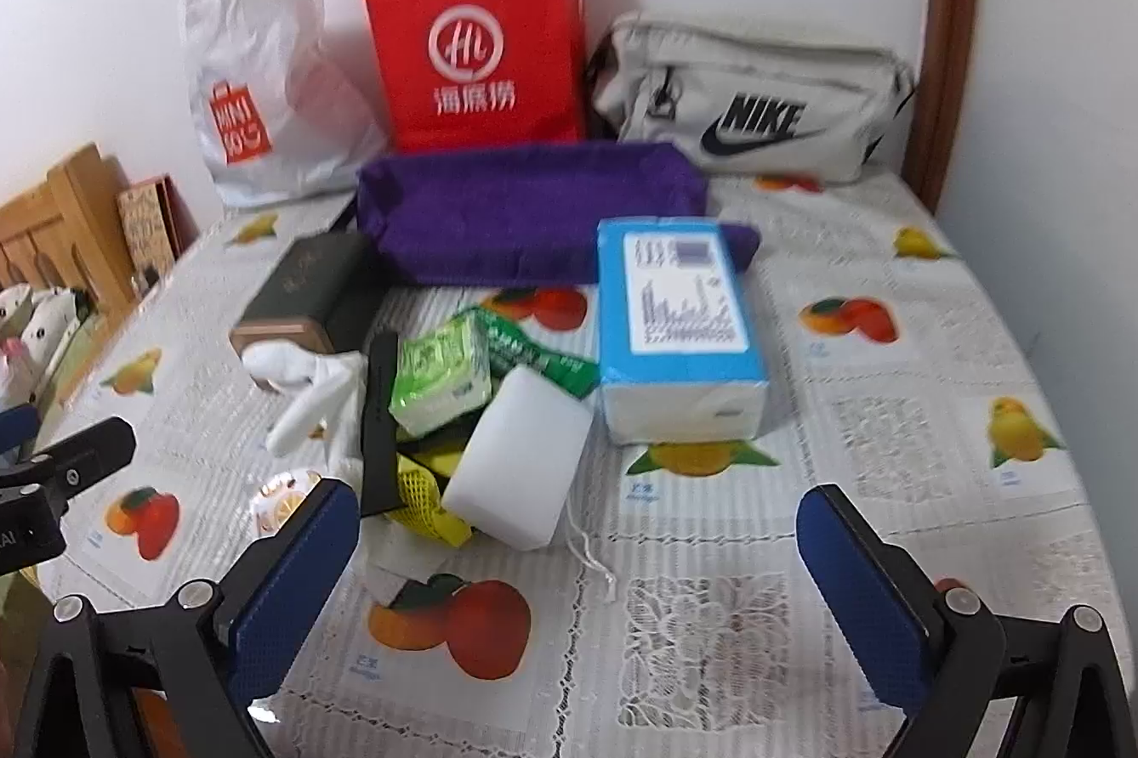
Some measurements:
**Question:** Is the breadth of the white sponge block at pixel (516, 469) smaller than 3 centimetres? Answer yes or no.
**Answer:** No.

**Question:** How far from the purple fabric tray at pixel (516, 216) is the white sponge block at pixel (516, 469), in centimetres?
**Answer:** 31.2 centimetres.

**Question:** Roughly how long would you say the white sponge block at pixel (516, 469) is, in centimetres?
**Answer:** 8.2 centimetres.

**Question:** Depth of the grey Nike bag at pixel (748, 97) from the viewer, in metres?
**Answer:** 0.492 metres.

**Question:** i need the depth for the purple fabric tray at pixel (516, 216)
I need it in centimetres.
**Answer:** 49.5 centimetres.

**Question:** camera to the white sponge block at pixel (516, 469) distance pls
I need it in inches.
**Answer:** 9.4 inches.

